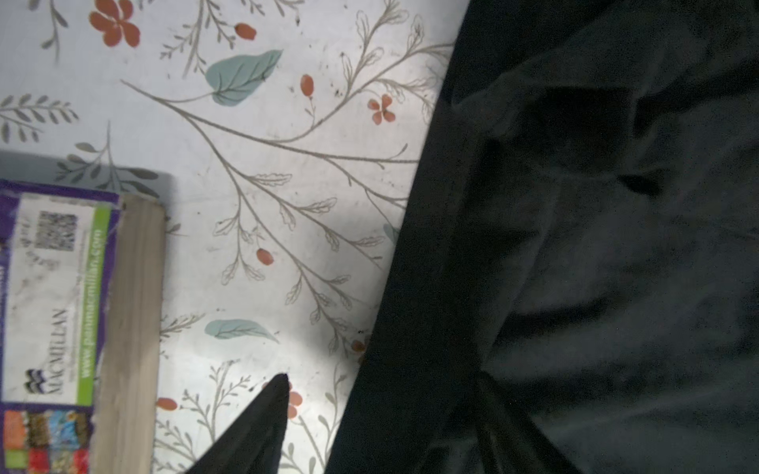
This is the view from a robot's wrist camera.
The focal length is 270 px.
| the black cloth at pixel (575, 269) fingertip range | 9.2 cm |
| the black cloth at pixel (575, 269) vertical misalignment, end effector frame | 2.7 cm up |
